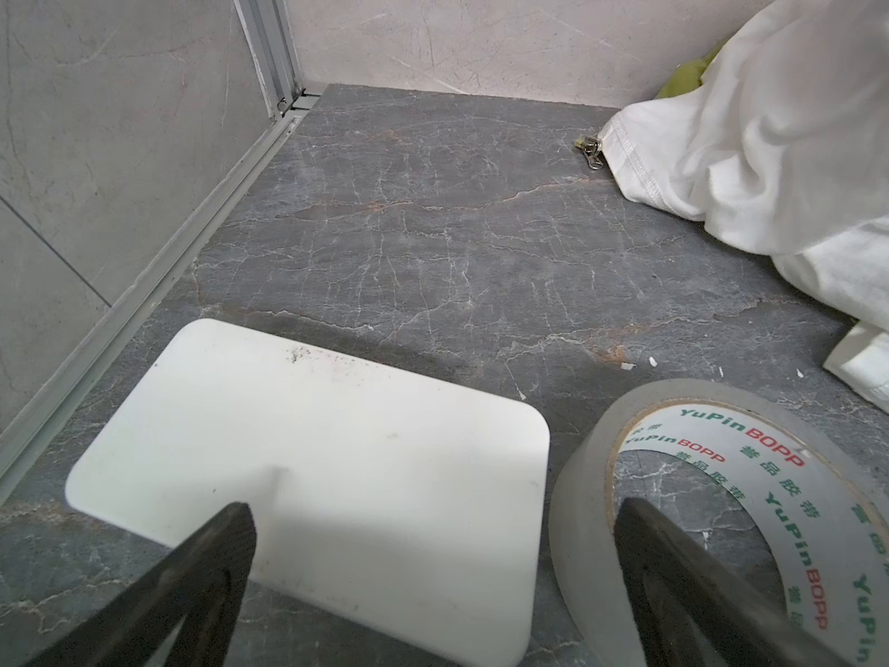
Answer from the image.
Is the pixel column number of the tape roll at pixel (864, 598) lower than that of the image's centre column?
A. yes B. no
B. no
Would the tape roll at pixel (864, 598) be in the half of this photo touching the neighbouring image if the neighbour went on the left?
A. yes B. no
B. no
